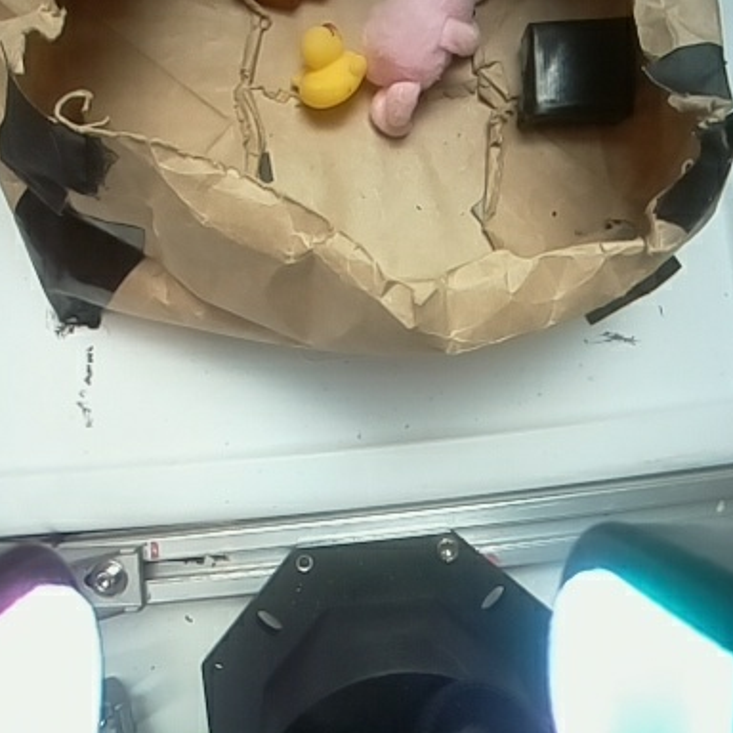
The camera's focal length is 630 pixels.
**Question:** How wide does the small bright-yellow rubber duck at pixel 333,75 measure? A rough figure will do. Reply in plain English.
**Answer:** The width of the small bright-yellow rubber duck at pixel 333,75 is 27 mm.

